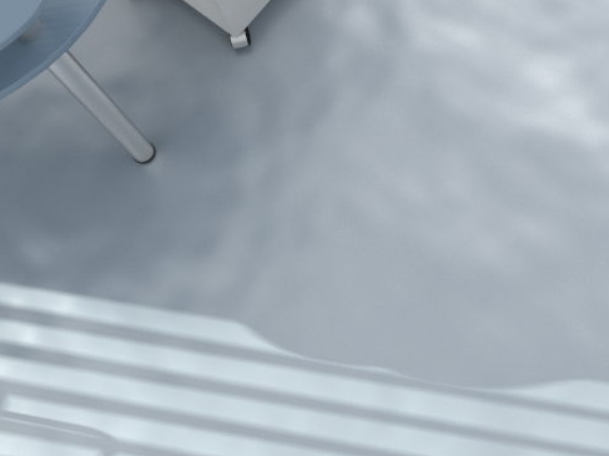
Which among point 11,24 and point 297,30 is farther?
point 297,30

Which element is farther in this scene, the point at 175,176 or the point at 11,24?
the point at 175,176

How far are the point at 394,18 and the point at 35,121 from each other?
985 mm

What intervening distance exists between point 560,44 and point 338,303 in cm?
88

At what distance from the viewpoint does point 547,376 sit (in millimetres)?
2603

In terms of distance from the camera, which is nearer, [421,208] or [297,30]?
[421,208]

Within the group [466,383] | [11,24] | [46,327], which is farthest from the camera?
[46,327]

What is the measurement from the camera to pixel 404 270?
8.94 feet

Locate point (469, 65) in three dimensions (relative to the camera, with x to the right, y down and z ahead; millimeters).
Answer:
(429, -423, 2837)

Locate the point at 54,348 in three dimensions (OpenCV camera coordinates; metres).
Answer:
(-0.61, 0.29, 2.82)

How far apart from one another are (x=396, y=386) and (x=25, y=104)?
1.24 meters

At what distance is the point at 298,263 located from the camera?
109 inches

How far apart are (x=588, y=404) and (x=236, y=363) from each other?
85 centimetres

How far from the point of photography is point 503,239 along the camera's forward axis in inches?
106

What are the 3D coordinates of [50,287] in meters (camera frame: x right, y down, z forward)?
(-0.63, 0.15, 2.86)

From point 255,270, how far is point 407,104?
1.89ft

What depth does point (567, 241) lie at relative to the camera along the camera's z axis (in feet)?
8.78

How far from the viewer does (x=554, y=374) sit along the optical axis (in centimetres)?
260

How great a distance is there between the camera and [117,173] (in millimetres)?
2913

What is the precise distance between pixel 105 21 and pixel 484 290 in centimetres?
126

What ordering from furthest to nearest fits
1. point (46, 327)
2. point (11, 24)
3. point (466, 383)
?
point (46, 327) → point (466, 383) → point (11, 24)

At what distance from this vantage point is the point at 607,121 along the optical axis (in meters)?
2.74

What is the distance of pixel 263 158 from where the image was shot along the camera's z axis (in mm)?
2860
